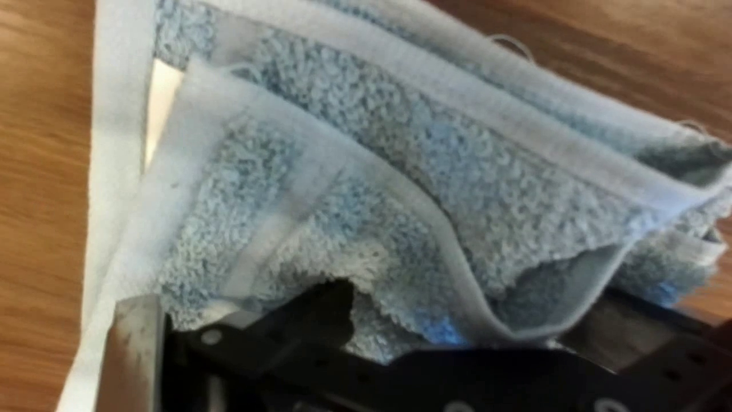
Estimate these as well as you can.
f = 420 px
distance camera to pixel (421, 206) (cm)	12
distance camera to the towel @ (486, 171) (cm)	11
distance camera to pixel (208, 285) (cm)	13
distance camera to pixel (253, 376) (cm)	8
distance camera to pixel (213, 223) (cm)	12
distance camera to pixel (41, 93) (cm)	11
